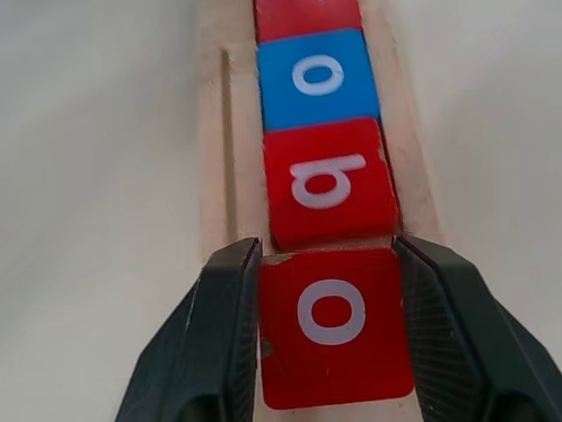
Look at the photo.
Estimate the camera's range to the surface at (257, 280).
Estimated at 3.8 in.

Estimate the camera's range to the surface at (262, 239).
Estimated at 4.5 in.

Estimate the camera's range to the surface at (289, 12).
Estimated at 5.2 in.

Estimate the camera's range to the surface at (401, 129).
Estimated at 4.7 in.

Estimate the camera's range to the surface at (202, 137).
Estimated at 5.1 in.

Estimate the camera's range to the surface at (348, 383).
Estimated at 3.5 in.

